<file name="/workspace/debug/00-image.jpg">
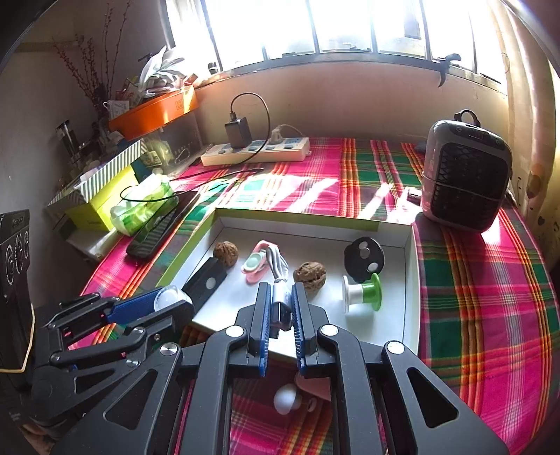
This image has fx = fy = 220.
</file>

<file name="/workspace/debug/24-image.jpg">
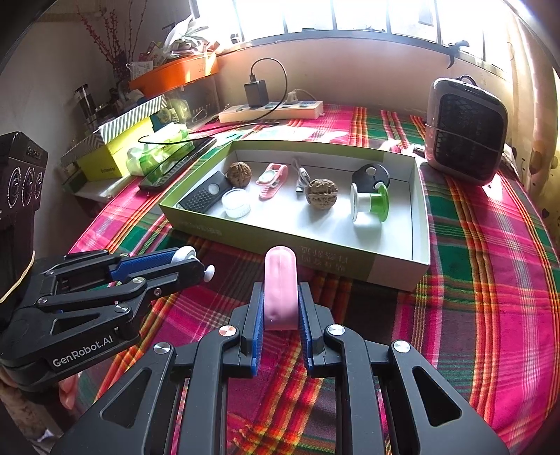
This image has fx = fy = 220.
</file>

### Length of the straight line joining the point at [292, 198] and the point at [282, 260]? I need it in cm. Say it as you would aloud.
twelve centimetres

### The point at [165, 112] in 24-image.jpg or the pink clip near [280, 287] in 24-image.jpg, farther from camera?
the point at [165, 112] in 24-image.jpg

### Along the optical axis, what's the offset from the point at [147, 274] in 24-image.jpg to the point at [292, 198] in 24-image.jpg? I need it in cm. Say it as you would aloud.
twelve centimetres

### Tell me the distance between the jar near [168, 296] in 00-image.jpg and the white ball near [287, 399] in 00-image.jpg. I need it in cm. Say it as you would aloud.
twelve centimetres

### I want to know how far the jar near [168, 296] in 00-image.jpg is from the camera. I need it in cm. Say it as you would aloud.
fourteen centimetres

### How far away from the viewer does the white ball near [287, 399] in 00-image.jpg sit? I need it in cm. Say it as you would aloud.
twelve centimetres

